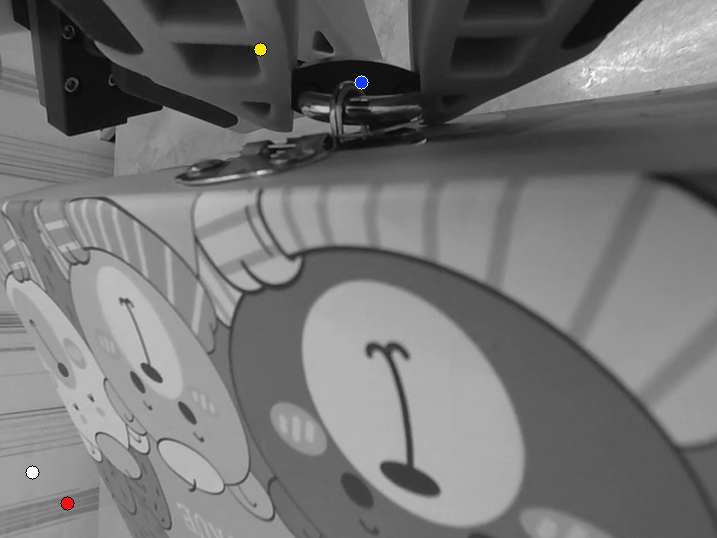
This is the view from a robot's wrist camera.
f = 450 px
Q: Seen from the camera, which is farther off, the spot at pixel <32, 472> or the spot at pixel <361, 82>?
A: the spot at pixel <32, 472>
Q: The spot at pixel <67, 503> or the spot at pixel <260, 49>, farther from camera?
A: the spot at pixel <67, 503>
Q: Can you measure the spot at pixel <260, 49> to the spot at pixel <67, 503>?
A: 68.9 cm
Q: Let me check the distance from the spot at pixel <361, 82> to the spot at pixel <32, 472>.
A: 66.9 cm
